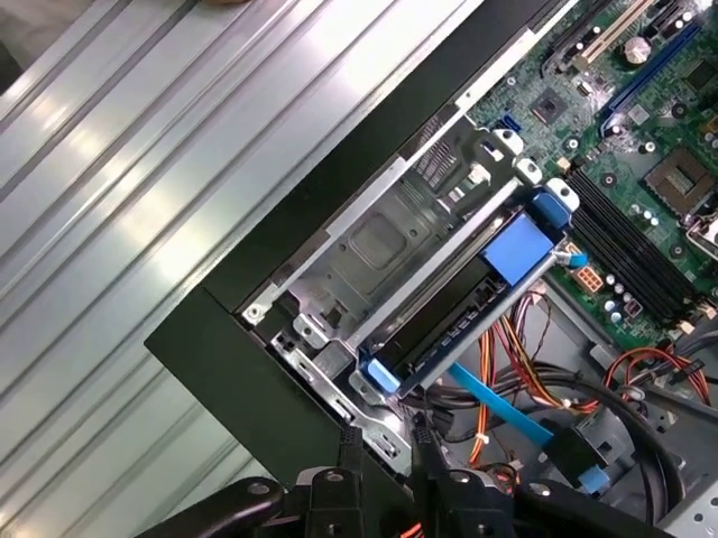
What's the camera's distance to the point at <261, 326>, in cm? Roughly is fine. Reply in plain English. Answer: The distance between the lens and the point at <261, 326> is 19cm.
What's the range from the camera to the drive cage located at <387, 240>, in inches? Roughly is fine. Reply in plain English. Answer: The camera is separated from the drive cage located at <387, 240> by 14in.
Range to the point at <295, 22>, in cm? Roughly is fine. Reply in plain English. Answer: The distance from the camera to the point at <295, 22> is 35cm.
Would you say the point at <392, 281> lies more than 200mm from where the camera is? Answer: yes
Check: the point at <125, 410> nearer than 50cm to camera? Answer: yes
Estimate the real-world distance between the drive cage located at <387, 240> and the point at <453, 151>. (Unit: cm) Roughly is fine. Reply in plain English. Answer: In the real scene, the drive cage located at <387, 240> and the point at <453, 151> are separated by 12cm, point to point.
